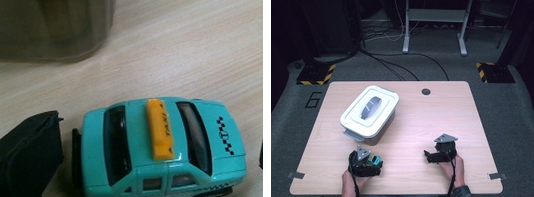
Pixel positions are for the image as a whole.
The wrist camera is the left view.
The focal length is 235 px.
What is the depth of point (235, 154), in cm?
8.6
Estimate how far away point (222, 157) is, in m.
0.084
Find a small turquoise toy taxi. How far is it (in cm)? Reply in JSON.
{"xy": [162, 149], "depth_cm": 7.2}
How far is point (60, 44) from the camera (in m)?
0.133
